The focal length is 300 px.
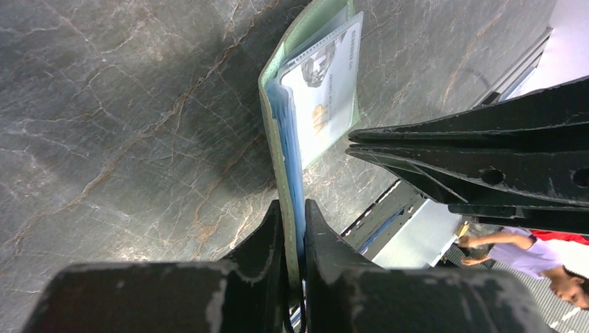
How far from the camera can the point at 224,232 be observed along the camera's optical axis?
0.622 ft

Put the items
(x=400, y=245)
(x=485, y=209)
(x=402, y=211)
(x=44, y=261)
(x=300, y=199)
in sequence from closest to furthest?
(x=300, y=199) < (x=44, y=261) < (x=485, y=209) < (x=402, y=211) < (x=400, y=245)

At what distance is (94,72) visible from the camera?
105 mm

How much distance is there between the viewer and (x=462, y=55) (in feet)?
1.033

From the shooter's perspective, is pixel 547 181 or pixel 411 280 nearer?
pixel 411 280

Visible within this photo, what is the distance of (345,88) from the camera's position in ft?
0.587

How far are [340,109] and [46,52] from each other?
0.144 metres

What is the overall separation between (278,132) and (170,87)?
54 mm

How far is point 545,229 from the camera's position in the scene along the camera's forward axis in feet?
0.507

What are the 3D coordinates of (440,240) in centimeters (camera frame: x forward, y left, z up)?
(71.4, -33.6, -17.5)

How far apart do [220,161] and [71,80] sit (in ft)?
0.245

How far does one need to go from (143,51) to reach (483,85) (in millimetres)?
440

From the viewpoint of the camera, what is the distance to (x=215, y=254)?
0.194m

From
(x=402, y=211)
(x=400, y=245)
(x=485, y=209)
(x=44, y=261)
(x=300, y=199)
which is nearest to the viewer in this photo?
(x=300, y=199)

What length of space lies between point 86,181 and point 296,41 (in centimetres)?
10.8

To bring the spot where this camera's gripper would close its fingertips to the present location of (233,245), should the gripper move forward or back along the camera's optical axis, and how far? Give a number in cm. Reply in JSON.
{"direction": "forward", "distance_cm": 5.2}

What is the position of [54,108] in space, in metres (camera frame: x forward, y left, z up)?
(0.102, 0.084, 0.020)

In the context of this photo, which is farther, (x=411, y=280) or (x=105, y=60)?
(x=105, y=60)

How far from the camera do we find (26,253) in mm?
117

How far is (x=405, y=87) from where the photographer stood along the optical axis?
0.263 metres

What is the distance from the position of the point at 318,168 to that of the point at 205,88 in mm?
114

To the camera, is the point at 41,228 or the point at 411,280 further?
the point at 41,228

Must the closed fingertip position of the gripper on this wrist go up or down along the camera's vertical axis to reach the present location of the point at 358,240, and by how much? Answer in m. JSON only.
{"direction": "down", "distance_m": 0.068}

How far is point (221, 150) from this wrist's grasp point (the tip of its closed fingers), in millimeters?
49

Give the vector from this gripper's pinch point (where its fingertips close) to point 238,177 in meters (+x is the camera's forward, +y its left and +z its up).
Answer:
(0.027, 0.034, 0.013)

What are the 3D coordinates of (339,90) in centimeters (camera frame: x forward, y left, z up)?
(17.6, -2.4, 4.5)

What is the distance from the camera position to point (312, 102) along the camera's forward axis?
16.2cm
